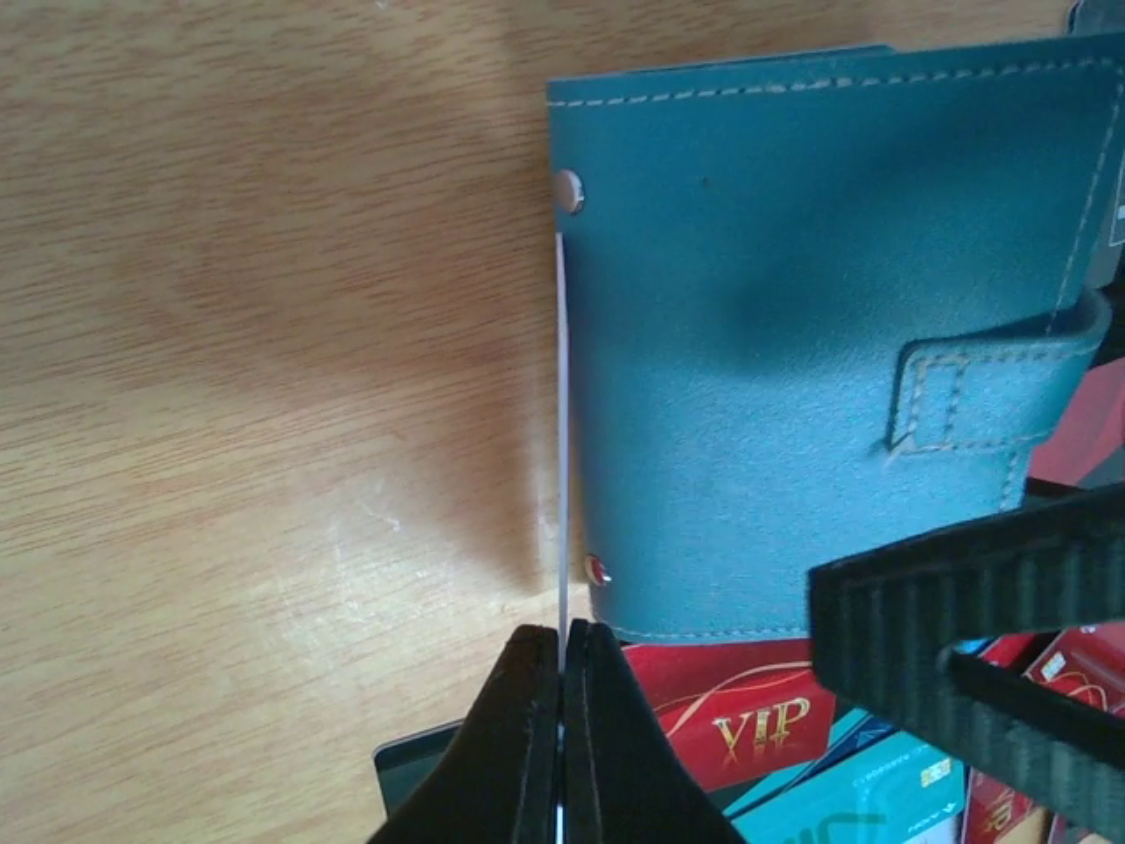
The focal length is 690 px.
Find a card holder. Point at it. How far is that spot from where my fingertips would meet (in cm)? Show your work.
Where the fingertips would meet: at (561, 660), depth: about 9.5 cm
Card holder: at (837, 312), depth: about 10.2 cm
Forward = object depth - fingertip depth = 10.2 - 9.5 = 0.7 cm
Right of the fingertips: about 4.1 cm
Down from the fingertips: about -4.9 cm
Total distance = sqrt(forward^2 + right^2 + down^2) = sqrt(0.7^2 + 4.1^2 + (-4.9)^2) = 6.4 cm
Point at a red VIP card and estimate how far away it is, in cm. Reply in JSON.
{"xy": [744, 713], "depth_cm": 18.1}
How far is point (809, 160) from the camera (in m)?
0.09
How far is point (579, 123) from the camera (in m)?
0.10
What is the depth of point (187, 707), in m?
0.13
